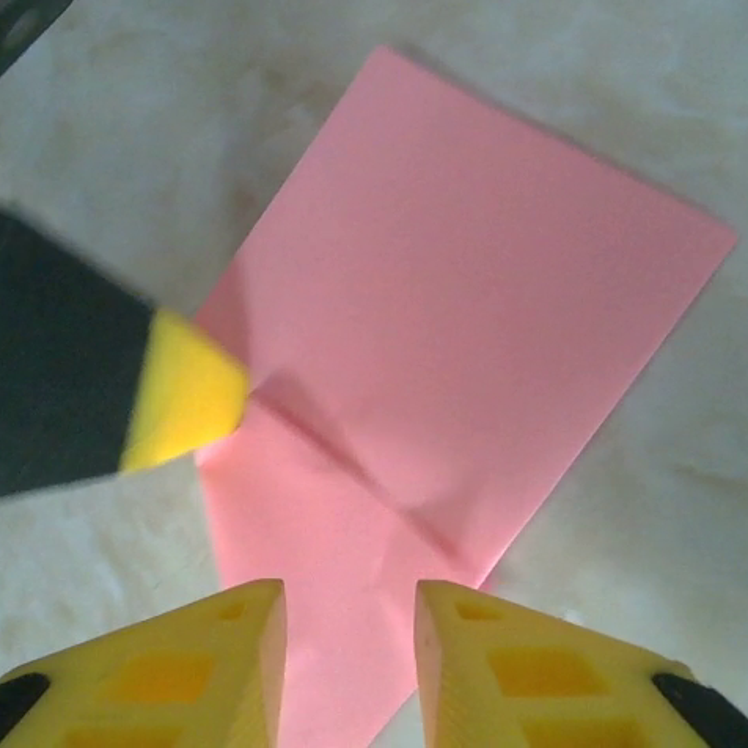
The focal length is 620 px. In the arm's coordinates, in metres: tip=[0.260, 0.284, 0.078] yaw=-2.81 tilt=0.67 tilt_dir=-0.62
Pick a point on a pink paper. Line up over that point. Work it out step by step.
Pink paper: pixel (453, 288)
Going straight down, the gripper lands at: (465, 537)
Offset right in the picture ~ -0.001 m
Offset up in the picture ~ 0.064 m
Picture right, in the arm's axes = (cos(yaw), sin(yaw)) = (cos(-2.81), sin(-2.81)) = (-0.946, -0.326)
Picture up, in the arm's axes = (-sin(yaw), cos(yaw)) = (0.326, -0.946)
Move = offset right * picture right + offset up * picture up = -0.001 * (-0.946, -0.326) + 0.064 * (0.326, -0.946) = (0.022, -0.060) m
Target = tip + move = (0.260, 0.284) + (0.022, -0.060) = (0.282, 0.224) m
Length of the move = sqrt(0.022**2 + (-0.060)**2) = 0.064 m
Lined up already (within 0.02 m)? 0.064 >= 0.02, so no
